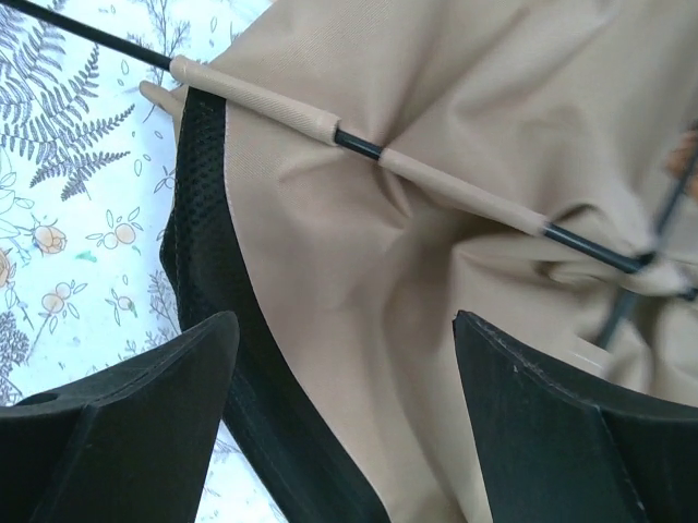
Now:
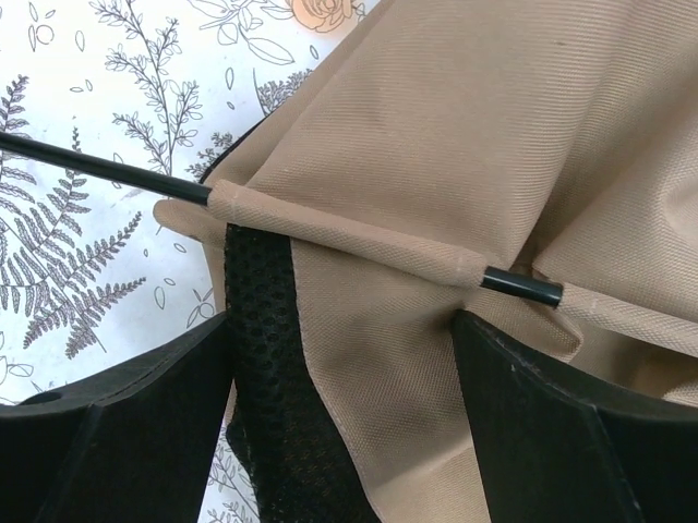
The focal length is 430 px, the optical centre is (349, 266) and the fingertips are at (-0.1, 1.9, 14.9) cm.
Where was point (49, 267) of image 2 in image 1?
[60, 131]
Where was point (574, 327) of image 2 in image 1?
[400, 197]
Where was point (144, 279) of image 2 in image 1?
[129, 152]
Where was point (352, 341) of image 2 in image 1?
[261, 186]
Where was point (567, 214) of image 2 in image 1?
[407, 118]
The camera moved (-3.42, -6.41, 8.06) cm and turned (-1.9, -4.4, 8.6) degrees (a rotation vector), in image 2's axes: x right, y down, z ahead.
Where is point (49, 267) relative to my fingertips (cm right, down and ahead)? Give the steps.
In image 1: (60, 131)
Lens distortion: small
Corrected for the turn = (60, 131) rotated by (1.9, 4.4, -8.6) degrees = (86, 163)
Disparity in y = 163 - 267 = -104 px
Pixels from centre = 163 - 266 = -103 px
Depth = (focal length * move down - pixels from centre * move ahead) / disparity = (430 * (-6.41) - (-103) * 8.06) / (-104) = (-2756.3 - (-830.18)) / (-104) = -1926.12 / (-104) = 18.5 cm
Right of the camera ≈ -13.1 cm
Down from the camera ≈ 0.1 cm
From the fingertips = (right, down, depth) - fingertips = (-13.1, 0.1, 18.5) - (-0.1, 1.9, 14.9) = (-13.0, -1.8, 3.6) cm
Between the fingers? no
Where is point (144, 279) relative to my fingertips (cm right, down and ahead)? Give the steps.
In image 1: (129, 152)
Lens distortion: small
Corrected for the turn = (129, 152) rotated by (1.9, 4.4, -8.6) degrees = (153, 172)
Disparity in y = 172 - 279 = -107 px
Pixels from centre = 172 - 266 = -94 px
Depth = (focal length * move down - pixels from centre * move ahead) / disparity = (430 * (-6.41) - (-94) * 8.06) / (-107) = (-2756.3 - (-757.64)) / (-107) = -1998.66 / (-107) = 18.7 cm
Right of the camera = (x - centre x) * depth / focal length = (144 - 349) * 18.7 / 430 = -8.9 cm
Down from the camera = (y - centre y) * depth / focal length = (279 - 266) * 18.7 / 430 = 0.6 cm
From the fingertips = (right, down, depth) - fingertips = (-8.9, 0.6, 18.7) - (-0.1, 1.9, 14.9) = (-8.8, -1.3, 3.8) cm
Between the fingers? no
